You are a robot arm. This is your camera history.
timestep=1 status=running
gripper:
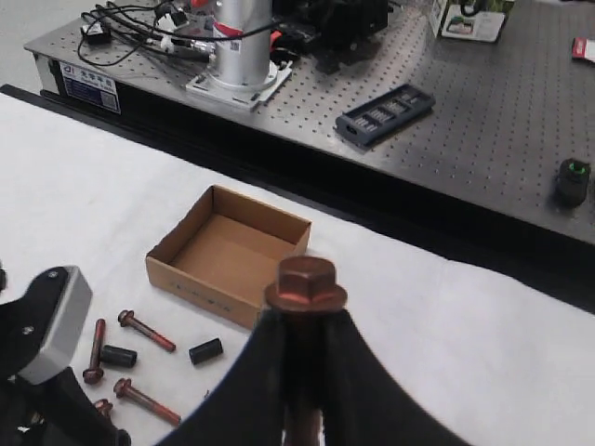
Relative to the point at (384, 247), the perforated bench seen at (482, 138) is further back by 11.1 cm.
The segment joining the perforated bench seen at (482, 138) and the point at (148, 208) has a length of 55.0 cm.
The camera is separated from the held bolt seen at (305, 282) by 9.9 cm.
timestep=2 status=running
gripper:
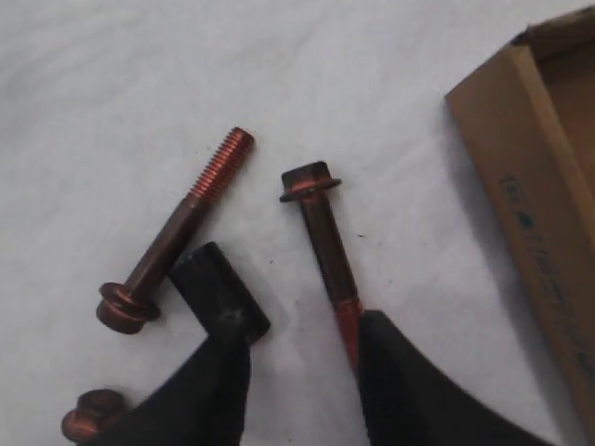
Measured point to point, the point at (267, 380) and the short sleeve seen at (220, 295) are 4.3 cm apart.
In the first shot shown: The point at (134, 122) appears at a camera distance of 81.4 cm.
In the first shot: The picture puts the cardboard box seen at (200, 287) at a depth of 52.6 cm.
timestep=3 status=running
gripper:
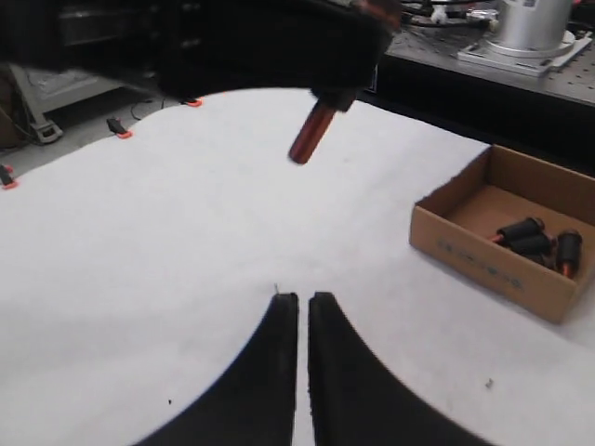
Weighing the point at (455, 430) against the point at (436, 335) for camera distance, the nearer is the point at (455, 430).
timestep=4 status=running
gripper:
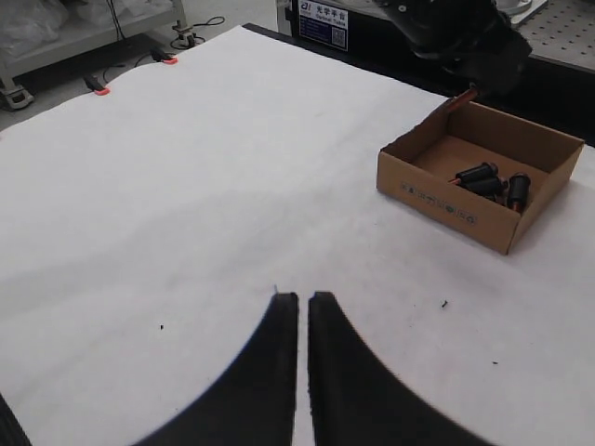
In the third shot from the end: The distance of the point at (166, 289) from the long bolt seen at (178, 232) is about 2.8 cm.
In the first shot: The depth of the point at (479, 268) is 64.8 cm.
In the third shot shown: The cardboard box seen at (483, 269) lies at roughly 41.5 cm from the camera.
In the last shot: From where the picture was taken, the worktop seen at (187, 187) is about 53.6 cm away.
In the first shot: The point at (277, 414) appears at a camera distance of 6.9 cm.
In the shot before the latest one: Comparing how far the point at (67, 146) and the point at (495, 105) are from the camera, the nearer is the point at (495, 105).
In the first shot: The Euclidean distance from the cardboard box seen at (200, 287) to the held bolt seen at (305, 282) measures 45.1 cm.
